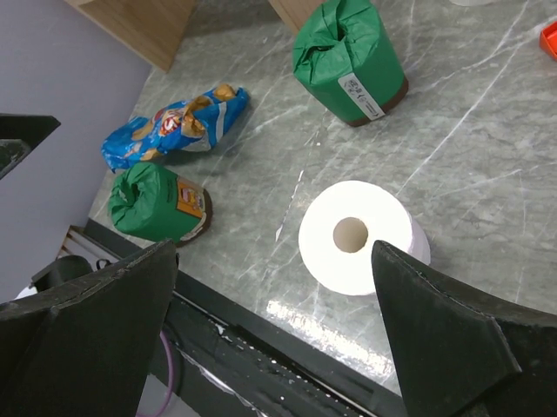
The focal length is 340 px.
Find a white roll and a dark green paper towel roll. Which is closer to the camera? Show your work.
White roll: pixel (354, 213), depth ≈ 32.6 cm
Dark green paper towel roll: pixel (346, 64), depth ≈ 36.4 cm
Depths: 32.6 < 36.4
Closer: white roll
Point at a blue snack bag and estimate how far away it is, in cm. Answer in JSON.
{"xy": [190, 125], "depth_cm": 48.6}
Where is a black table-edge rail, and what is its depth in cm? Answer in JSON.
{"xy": [285, 377], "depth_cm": 42.3}
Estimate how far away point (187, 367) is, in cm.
49.9
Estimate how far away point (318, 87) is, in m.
0.388
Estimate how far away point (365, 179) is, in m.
0.441
